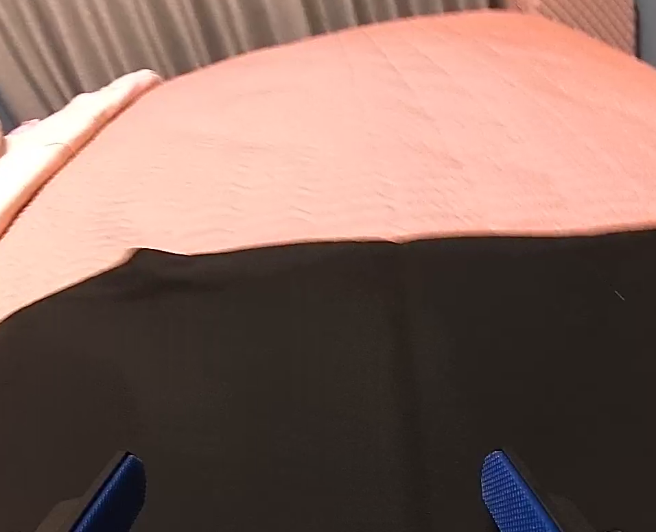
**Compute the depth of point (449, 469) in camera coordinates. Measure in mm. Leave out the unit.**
149

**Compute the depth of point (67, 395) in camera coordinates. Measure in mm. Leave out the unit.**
216

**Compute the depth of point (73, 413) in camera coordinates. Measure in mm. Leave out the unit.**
206

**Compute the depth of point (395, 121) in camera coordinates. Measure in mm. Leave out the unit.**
434

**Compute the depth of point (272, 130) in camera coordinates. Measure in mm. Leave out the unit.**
494

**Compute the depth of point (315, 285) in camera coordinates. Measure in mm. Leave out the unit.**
245

